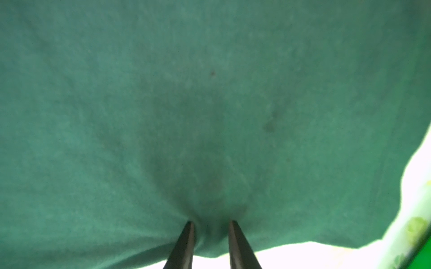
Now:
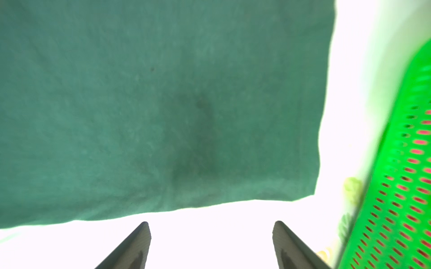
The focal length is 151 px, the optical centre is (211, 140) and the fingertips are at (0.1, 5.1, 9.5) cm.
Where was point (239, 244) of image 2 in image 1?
out of view
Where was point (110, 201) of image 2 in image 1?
[141, 243]
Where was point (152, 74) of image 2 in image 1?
[211, 81]
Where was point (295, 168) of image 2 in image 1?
[368, 210]
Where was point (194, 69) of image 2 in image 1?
[270, 76]
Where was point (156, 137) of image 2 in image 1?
[205, 168]
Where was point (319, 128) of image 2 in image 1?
[407, 163]
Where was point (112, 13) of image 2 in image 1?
out of view
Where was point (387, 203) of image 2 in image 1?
out of view
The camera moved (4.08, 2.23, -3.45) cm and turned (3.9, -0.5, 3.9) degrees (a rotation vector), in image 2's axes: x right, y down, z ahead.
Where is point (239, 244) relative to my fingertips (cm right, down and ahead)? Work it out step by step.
In image 1: out of view, so can't triangulate
Estimated depth ≈ 15.4 cm
Right of the camera ≈ 2.9 cm
Down from the camera ≈ 9.9 cm
Offset = (right, down, depth) - fingertips = (2.9, 9.9, 15.4) - (0.1, 5.1, 9.5) = (2.8, 4.8, 5.9) cm
Between the fingers? no
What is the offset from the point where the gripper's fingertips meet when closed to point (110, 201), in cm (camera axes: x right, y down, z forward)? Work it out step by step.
In image 1: (141, 243)
Lens distortion: small
Corrected for the turn = (141, 243) rotated by (-3.9, 0.5, -3.9) degrees = (147, 263)
Disparity in y = 263 - 201 = 62 px
Pixels from centre = 263 - 140 = 123 px
Depth = (focal length * move down - pixels from centre * move ahead) / disparity = (151 * 2.23 - 123 * (-3.45)) / 62 = (336.73 - (-424.35)) / 62 = 761.08 / 62 = 12.3 cm
Right of the camera ≈ -8.3 cm
Down from the camera ≈ 4.7 cm
Offset = (right, down, depth) - fingertips = (-8.3, 4.7, 12.3) - (0.1, 5.1, 9.5) = (-8.4, -0.4, 2.8) cm
Between the fingers? no
